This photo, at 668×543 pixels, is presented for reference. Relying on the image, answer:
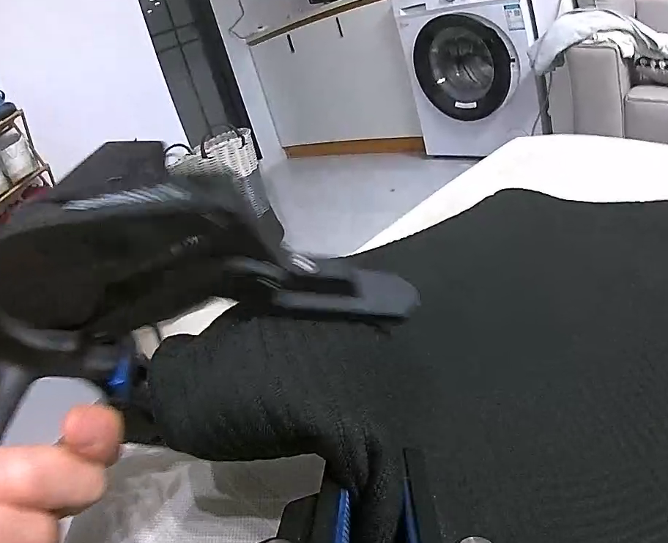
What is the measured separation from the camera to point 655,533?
0.313 feet

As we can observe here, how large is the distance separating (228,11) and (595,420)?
3483 mm

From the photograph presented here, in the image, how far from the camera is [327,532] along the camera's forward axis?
7.4 cm

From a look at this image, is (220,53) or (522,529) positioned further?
(220,53)

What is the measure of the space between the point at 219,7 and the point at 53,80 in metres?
1.676

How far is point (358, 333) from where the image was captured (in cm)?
17.4

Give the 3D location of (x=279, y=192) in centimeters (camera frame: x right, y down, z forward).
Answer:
(-33.2, -48.7, 269.9)

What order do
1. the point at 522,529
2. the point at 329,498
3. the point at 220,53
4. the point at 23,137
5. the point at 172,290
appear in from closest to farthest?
the point at 329,498 → the point at 522,529 → the point at 172,290 → the point at 23,137 → the point at 220,53

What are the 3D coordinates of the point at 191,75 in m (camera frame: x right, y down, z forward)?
(-1.003, -1.411, 2.840)

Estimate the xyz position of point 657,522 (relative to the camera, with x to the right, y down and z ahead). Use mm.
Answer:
(104, 76, 99)

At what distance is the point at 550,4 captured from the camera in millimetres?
1610

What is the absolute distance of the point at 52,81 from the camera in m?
1.576

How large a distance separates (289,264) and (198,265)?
34 mm

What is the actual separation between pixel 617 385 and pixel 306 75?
304.3 centimetres

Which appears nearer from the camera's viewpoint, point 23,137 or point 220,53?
point 23,137

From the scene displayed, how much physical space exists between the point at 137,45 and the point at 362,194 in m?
1.379

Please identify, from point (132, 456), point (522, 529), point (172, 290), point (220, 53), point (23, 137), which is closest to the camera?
point (522, 529)

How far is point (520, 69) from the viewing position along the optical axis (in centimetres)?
183.1

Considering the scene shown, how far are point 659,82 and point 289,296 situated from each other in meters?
1.899

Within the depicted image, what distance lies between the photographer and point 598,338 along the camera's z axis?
0.601 ft

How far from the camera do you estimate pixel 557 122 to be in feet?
5.570

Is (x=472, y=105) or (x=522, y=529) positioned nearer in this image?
(x=522, y=529)

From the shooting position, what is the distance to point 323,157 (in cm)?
313.0
